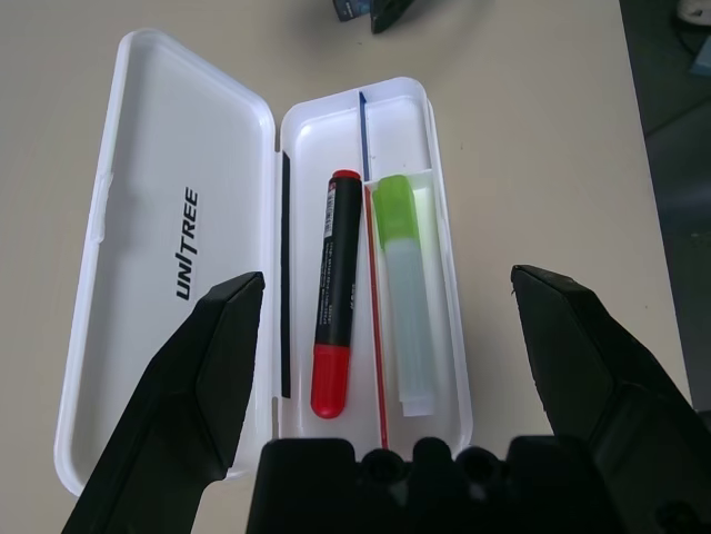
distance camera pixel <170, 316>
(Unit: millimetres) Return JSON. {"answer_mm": 184}
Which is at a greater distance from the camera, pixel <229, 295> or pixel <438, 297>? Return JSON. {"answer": "pixel <438, 297>"}
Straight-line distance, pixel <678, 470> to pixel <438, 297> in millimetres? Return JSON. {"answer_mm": 148}
